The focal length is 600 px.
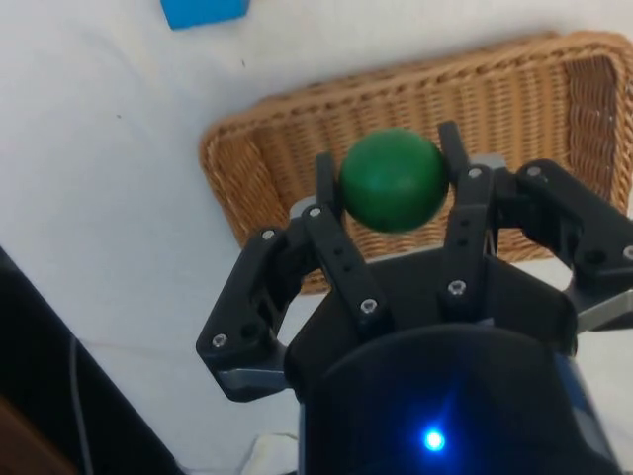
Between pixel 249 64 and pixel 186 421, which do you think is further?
pixel 186 421

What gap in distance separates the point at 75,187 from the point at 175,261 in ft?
0.375

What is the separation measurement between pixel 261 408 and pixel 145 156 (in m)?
0.384

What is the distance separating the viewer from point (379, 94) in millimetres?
391

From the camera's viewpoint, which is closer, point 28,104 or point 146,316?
point 28,104

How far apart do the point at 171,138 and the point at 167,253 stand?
132mm

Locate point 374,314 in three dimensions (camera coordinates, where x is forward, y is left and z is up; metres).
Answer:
(0.134, -0.012, -0.015)

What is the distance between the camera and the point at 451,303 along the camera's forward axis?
13.2cm

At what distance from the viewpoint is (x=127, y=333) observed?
0.665 meters

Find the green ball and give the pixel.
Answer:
(393,178)

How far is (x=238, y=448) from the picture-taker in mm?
828

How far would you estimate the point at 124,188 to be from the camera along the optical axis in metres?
0.529

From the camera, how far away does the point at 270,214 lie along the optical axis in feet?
1.657

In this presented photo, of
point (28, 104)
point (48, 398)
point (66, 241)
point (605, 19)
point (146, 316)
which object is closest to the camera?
point (605, 19)

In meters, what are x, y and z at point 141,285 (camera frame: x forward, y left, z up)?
(0.612, 0.179, -0.038)

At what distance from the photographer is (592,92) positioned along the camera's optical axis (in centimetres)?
42.3

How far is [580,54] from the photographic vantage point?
370 mm

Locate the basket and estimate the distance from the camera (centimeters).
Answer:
(278, 178), 49.7 centimeters

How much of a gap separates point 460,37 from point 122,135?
0.897ft
